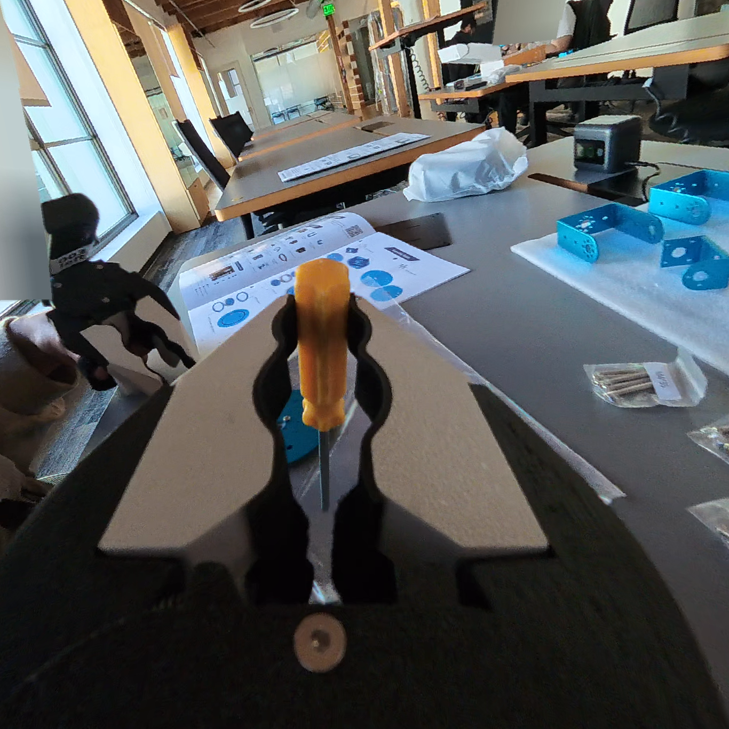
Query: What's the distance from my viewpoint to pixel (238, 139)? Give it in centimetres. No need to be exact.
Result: 302 centimetres
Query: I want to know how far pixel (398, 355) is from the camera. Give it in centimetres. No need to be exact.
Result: 11 centimetres
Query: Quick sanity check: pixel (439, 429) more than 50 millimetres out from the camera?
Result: Yes
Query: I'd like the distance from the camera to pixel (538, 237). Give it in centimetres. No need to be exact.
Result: 48 centimetres
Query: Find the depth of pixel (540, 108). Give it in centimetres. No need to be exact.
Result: 256 centimetres
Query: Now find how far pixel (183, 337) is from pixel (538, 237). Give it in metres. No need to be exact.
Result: 0.38 metres
